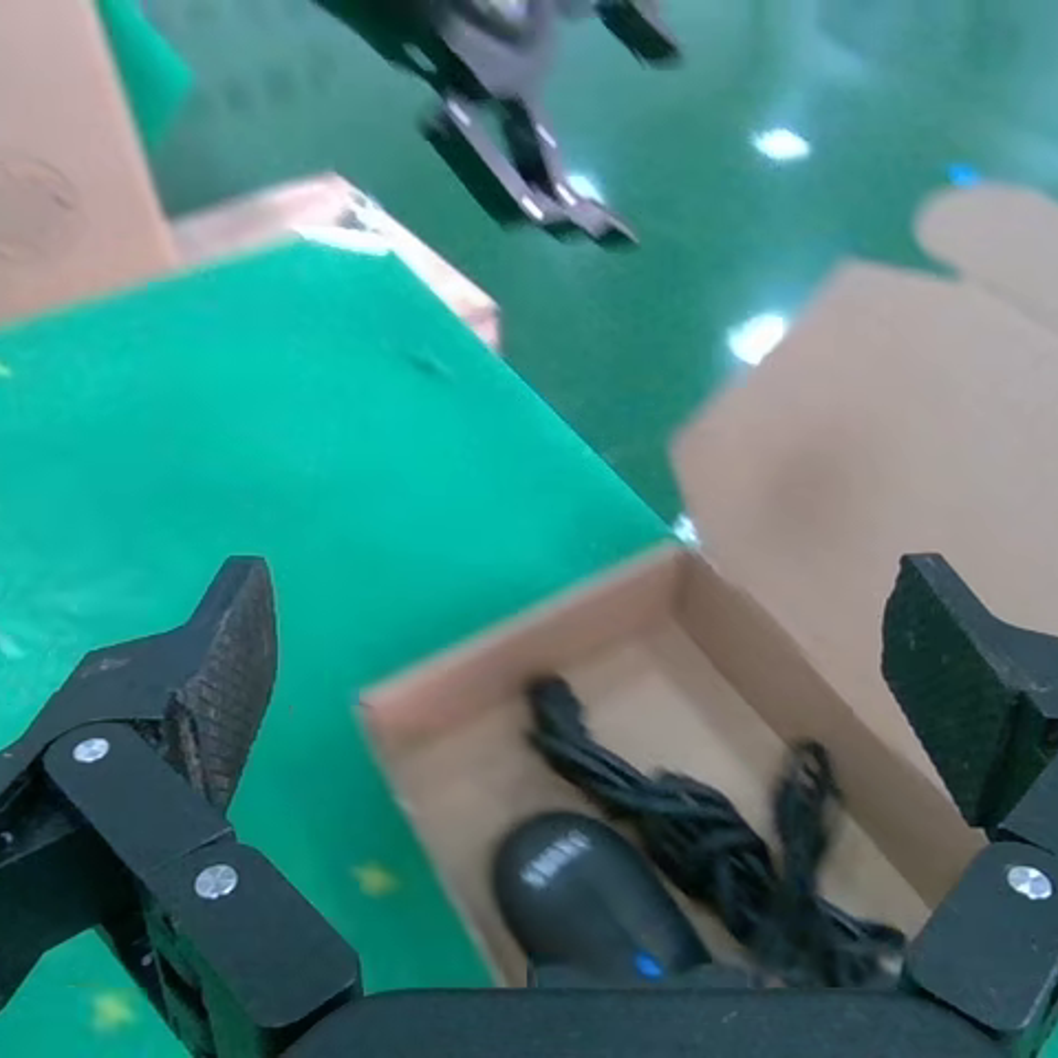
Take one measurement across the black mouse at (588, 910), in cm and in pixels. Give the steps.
Physical size ≈ 5.7 cm
Endpoints: (527, 953), (652, 866)
Apparent size = sqrt((652 - 527)^2 + (953 - 866)^2) = 152 px
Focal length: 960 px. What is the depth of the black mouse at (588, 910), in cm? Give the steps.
Depth = focal length * physical size / apparent size = 960 * 5.7 / 152 = 36.0 cm
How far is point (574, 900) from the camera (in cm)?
35.4
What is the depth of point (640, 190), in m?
1.872
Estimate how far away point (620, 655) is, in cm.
48.4
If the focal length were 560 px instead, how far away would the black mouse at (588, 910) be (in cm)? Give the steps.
Depth = focal length * physical size / apparent size = 560 * 5.7 / 152 = 21.0 cm
